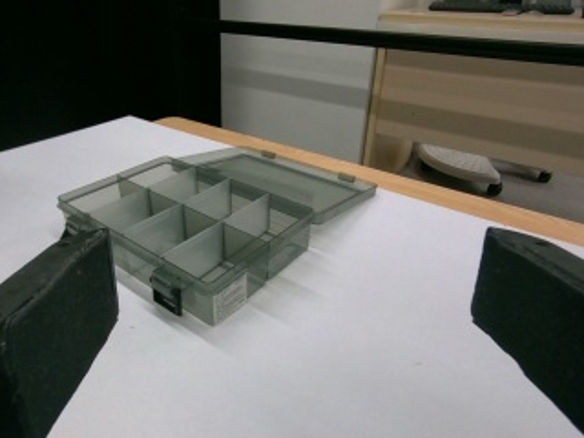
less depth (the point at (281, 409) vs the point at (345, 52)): point at (281, 409)
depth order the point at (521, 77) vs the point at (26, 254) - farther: point at (521, 77)
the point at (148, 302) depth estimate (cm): 29.0
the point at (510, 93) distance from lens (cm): 124.0
